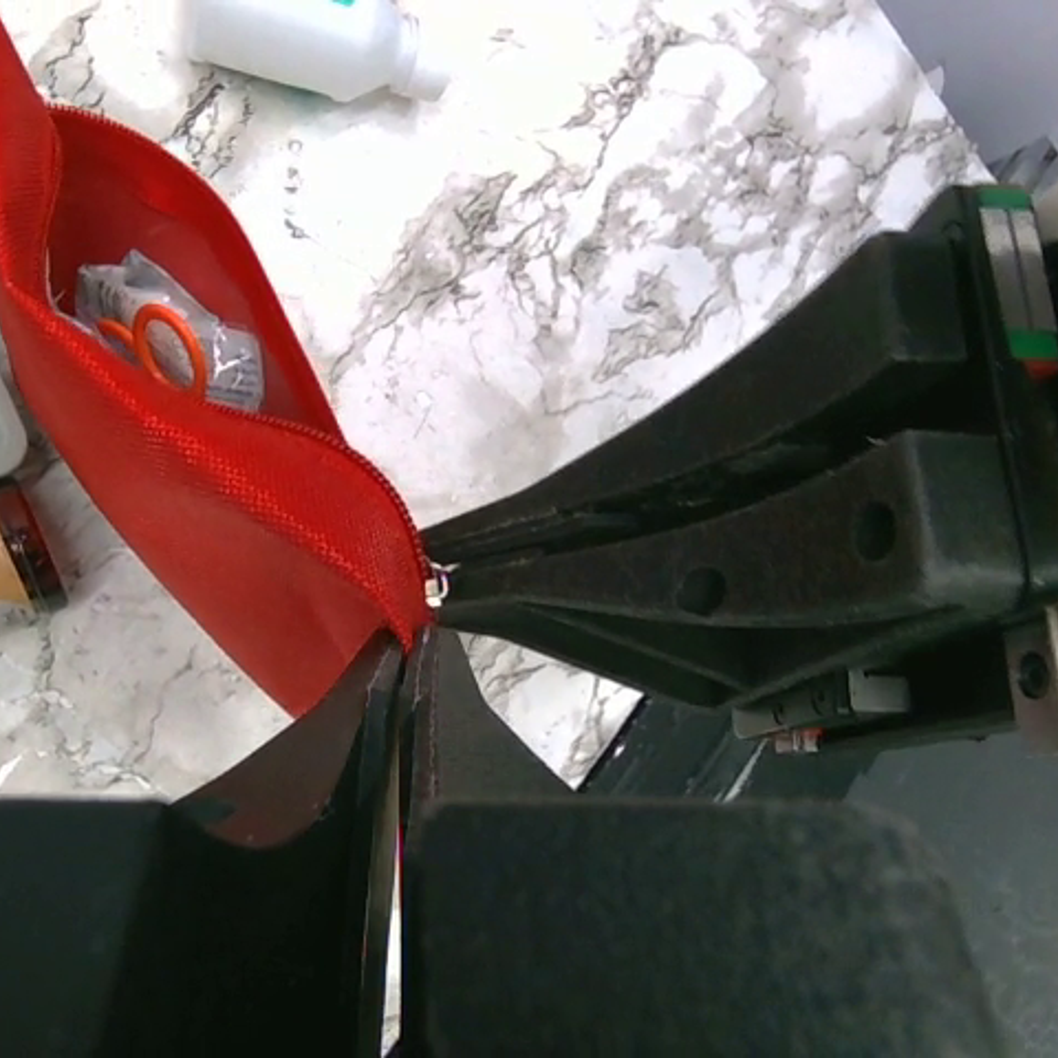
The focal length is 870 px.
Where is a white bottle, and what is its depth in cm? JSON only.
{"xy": [342, 49], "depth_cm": 32.2}
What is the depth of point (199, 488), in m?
0.156
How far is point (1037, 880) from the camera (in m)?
0.489
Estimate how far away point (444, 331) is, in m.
0.367
